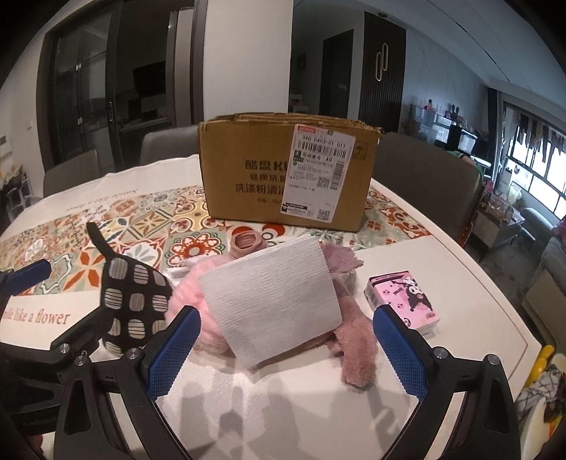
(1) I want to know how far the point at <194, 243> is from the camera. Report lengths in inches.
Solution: ~10.9 inches
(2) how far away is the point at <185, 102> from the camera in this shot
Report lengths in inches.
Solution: ~46.8 inches
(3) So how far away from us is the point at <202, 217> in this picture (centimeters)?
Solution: ~33.2 centimeters
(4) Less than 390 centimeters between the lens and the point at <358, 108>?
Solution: yes
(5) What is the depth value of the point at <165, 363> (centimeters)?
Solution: ~6.8 centimeters
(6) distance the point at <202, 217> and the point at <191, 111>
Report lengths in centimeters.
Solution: ~133.7 centimeters
